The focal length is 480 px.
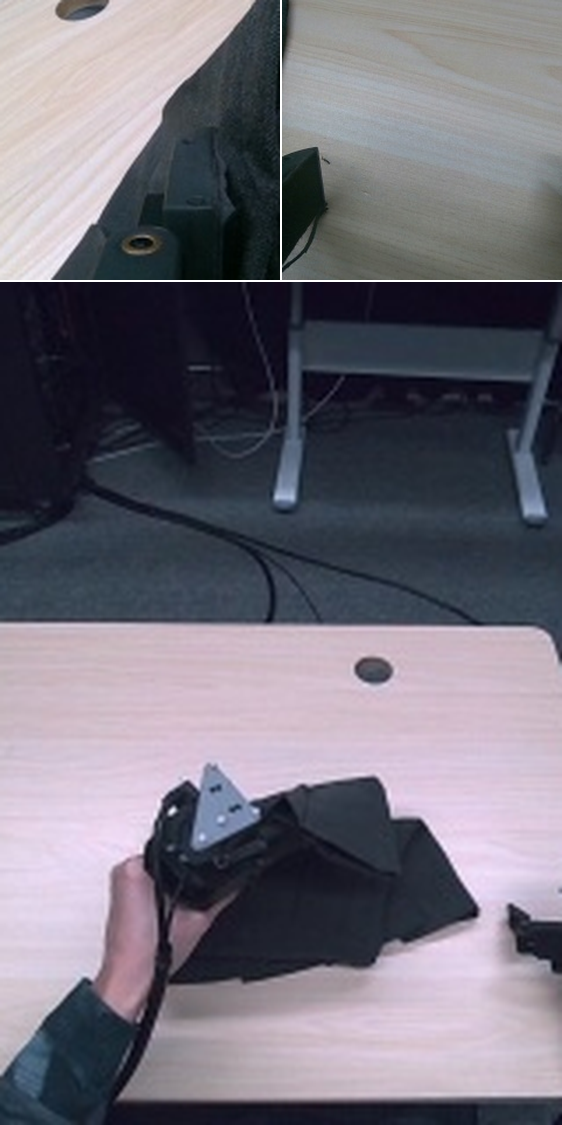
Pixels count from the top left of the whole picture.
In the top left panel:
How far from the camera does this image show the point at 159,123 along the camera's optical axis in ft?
1.094

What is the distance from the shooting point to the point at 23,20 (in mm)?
458

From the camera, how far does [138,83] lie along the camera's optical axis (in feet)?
1.194

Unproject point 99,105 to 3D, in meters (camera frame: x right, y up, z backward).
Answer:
(-0.028, 0.025, -0.358)

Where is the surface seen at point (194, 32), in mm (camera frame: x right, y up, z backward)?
(45, 87, -390)

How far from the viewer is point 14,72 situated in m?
0.408

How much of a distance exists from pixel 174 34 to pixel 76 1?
118 millimetres

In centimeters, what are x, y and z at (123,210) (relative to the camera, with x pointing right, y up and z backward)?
(-0.9, -4.0, -28.2)

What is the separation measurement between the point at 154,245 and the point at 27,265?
22.6 centimetres

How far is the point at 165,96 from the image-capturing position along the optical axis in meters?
0.347

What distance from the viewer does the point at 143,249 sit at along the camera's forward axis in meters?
0.072

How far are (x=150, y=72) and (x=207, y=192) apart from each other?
296 mm

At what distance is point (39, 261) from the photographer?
0.282 metres

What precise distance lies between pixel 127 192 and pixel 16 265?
74 mm

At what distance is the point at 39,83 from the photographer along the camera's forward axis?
1.282ft

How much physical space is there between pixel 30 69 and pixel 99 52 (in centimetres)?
5.7

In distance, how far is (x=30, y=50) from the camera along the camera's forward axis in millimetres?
424
